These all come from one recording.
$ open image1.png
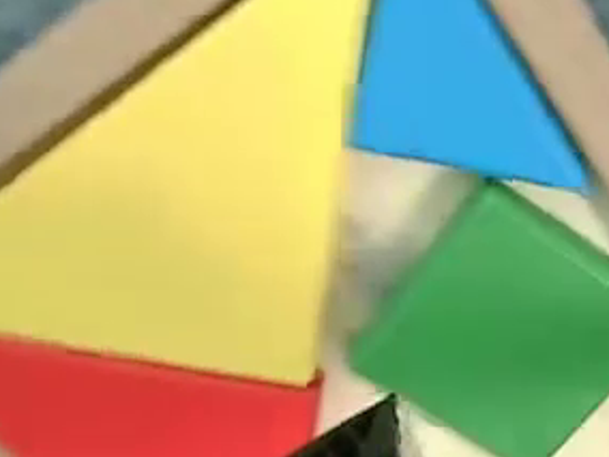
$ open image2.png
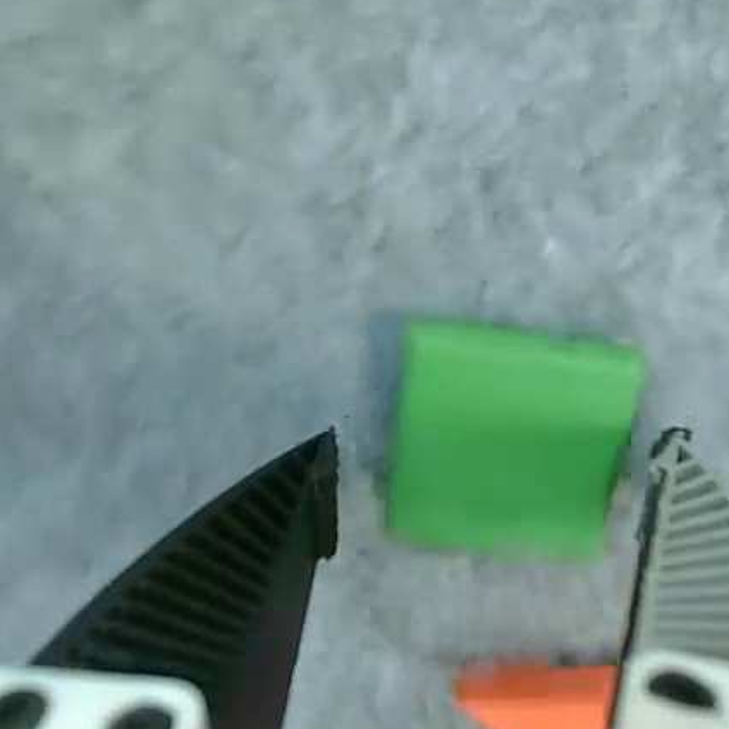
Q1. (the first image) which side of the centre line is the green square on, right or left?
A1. right

